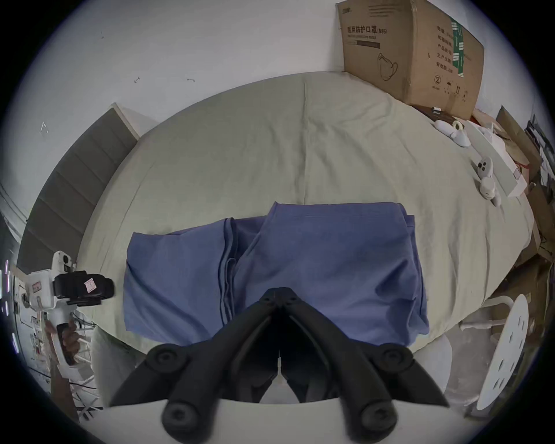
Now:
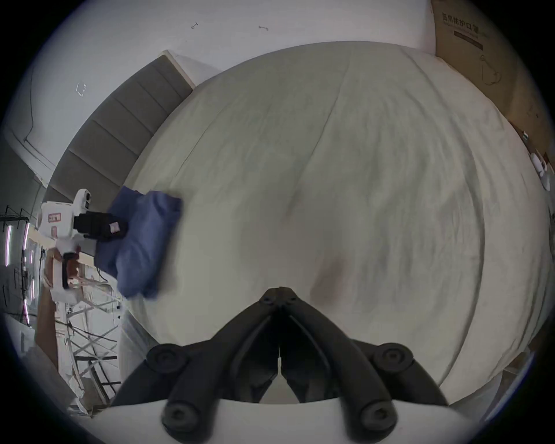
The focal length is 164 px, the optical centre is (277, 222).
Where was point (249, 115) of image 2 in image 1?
[164, 173]
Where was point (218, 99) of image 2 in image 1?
[150, 157]
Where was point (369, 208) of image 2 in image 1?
[208, 222]
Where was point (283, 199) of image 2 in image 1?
[170, 227]
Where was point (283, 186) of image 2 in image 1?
[171, 220]
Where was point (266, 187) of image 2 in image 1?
[164, 222]
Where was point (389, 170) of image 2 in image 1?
[225, 196]
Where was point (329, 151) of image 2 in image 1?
[196, 193]
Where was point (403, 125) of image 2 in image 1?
[249, 158]
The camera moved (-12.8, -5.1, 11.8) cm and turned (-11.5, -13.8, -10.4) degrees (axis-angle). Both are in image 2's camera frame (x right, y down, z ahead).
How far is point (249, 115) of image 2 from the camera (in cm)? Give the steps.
Same point in image 1: (164, 173)
Lens distortion: too large to triangulate
Estimated depth: about 27.0 cm
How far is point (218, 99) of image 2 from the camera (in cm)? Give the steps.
Same point in image 1: (150, 157)
Lens distortion: too large to triangulate
Estimated depth: about 38.9 cm
